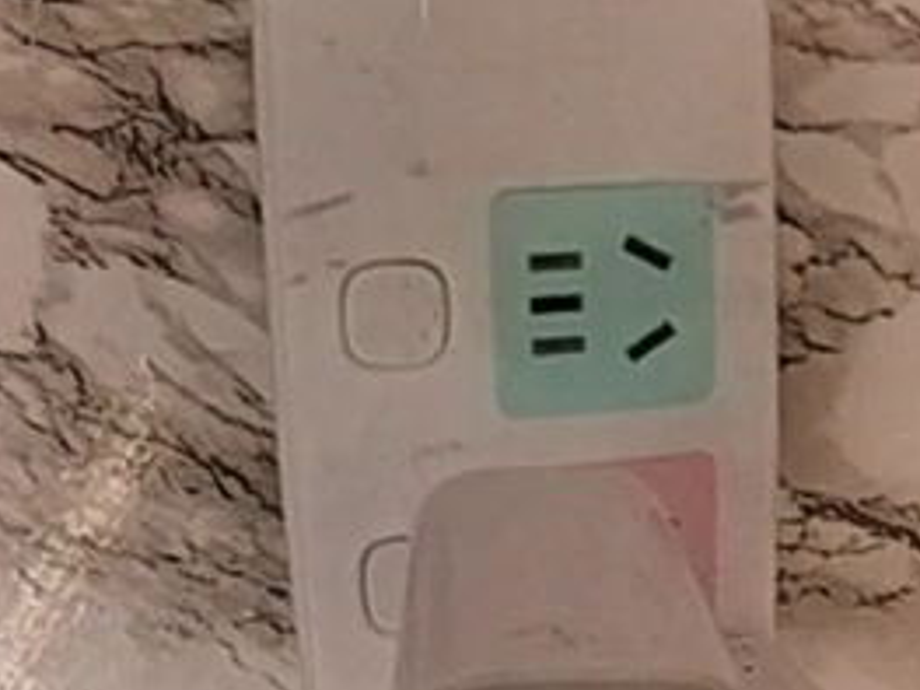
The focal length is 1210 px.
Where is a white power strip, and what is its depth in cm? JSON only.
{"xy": [512, 85], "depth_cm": 17.5}
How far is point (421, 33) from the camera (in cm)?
17.3
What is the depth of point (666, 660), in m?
0.08
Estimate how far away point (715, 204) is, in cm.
18.2
